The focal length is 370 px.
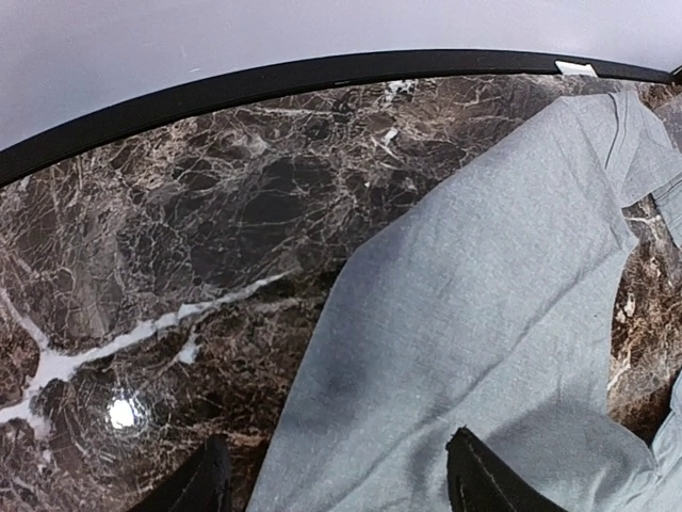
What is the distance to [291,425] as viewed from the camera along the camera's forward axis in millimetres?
121

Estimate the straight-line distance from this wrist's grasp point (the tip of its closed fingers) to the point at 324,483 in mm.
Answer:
44

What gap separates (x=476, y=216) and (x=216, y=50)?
141 millimetres

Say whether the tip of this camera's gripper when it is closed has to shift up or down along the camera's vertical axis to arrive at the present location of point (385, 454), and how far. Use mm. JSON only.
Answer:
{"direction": "down", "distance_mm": 24}

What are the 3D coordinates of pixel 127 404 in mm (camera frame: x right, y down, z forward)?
(-76, 55, 114)

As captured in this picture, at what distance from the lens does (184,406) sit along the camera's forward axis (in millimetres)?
119

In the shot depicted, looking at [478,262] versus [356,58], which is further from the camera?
[356,58]

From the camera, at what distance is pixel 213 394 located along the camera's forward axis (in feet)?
0.403

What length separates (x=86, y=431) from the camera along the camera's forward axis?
0.107m

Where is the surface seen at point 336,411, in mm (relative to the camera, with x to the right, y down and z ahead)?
(2, 57, 127)

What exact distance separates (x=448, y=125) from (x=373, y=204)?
0.214 feet

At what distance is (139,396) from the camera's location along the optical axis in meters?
0.116

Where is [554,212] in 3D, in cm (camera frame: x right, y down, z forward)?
(11.1, -2.2, 15.8)

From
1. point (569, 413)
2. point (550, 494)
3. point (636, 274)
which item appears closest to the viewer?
point (550, 494)

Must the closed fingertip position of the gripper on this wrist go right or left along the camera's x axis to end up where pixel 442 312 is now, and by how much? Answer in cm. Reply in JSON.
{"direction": "right", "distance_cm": 4.2}

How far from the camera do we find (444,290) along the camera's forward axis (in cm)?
13.9

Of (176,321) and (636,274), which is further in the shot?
(636,274)

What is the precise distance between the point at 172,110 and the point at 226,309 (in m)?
0.095

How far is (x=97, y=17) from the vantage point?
10.2 cm

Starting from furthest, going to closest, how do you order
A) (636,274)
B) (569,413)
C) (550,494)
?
(636,274) > (569,413) > (550,494)

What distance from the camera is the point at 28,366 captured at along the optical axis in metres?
0.107

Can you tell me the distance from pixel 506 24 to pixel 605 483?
27.5 centimetres

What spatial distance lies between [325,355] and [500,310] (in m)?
0.080

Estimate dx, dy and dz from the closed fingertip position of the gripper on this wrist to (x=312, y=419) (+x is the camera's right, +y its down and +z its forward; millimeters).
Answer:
(-9, 5, 31)

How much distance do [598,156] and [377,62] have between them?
14.5 cm

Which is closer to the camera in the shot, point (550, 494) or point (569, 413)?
point (550, 494)

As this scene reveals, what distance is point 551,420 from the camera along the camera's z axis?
5.81 inches
